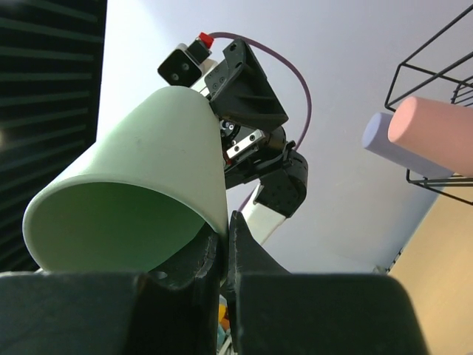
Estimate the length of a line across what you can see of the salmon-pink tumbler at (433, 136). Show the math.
Actual span ≈ 7.0 cm
Edge pixels: (429, 159), (440, 102)
Span in pixels = √((440 − 429)² + (159 − 102)²) = 58 px
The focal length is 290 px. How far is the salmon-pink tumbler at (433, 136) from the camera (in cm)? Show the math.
Depth = focal length × actual span / span in pixels = 290 × 7.0 / 58 = 35.0 cm
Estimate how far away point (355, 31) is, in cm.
61.7
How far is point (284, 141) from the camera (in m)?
0.38
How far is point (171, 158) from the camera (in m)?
0.12
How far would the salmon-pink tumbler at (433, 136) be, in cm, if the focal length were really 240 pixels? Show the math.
Depth = focal length × actual span / span in pixels = 240 × 7.0 / 58 = 29.0 cm
